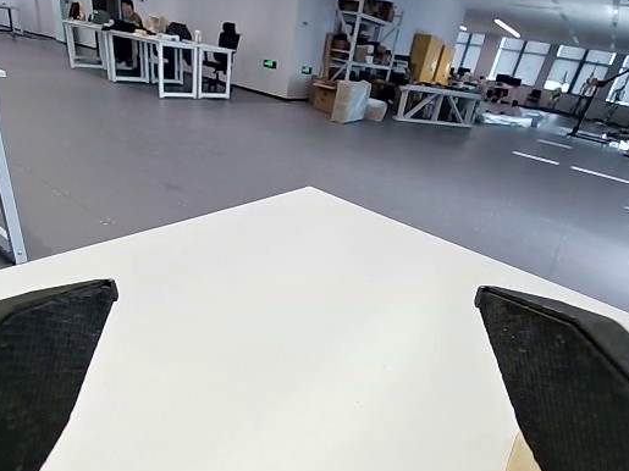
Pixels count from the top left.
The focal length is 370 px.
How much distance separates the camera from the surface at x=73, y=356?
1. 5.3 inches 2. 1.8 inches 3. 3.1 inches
3.
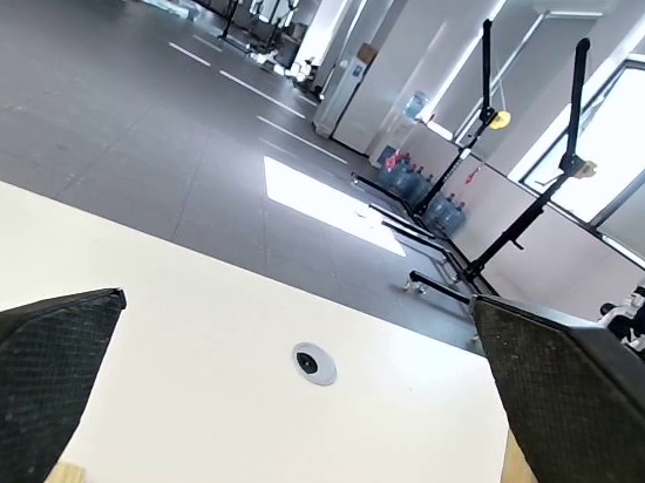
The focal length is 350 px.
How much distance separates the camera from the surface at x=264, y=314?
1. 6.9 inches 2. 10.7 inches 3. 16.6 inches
3.
